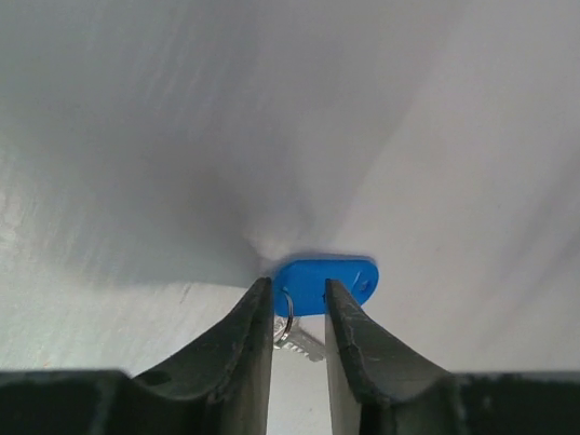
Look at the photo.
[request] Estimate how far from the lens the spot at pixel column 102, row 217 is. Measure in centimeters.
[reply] Roughly 11.5 cm
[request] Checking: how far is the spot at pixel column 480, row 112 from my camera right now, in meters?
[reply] Roughly 0.157 m
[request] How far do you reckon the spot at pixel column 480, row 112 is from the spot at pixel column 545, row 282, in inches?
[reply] Roughly 5.8 in
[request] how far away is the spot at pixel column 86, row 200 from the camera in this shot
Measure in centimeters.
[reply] Roughly 11.1 cm
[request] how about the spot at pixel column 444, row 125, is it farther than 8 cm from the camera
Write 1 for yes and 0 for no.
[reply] 1
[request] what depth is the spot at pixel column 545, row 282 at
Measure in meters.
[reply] Roughly 0.257 m
